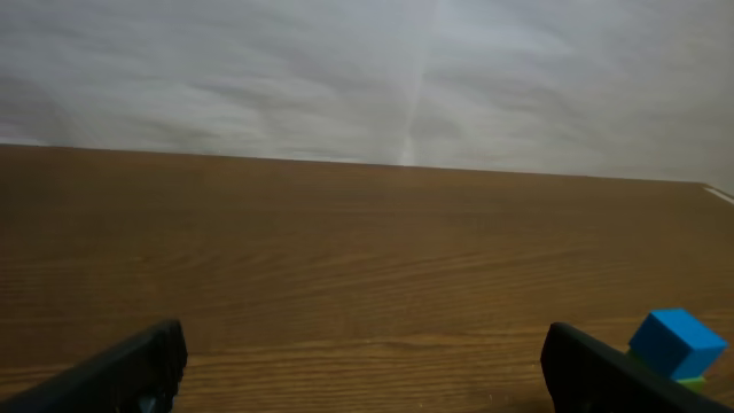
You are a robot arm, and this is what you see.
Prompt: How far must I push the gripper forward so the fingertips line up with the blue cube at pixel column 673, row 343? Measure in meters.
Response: Approximately 0.093 meters.

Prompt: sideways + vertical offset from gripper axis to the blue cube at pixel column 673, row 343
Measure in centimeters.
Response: 17.3 centimeters to the right, then 8.8 centimeters down.

